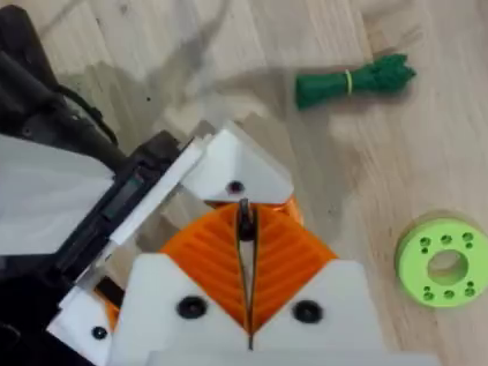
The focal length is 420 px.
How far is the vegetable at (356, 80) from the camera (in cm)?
34.4
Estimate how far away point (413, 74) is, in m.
0.35
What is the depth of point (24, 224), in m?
0.20
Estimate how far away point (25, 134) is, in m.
0.22
